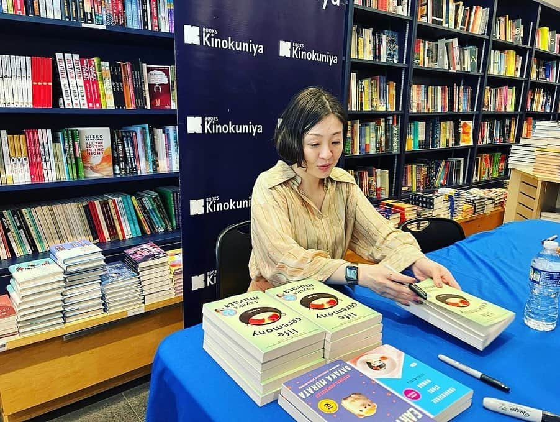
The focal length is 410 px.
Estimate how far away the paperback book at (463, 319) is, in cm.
104.2
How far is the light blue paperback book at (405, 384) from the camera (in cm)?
80.0
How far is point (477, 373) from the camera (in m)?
0.878
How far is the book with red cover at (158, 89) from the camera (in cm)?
234.4
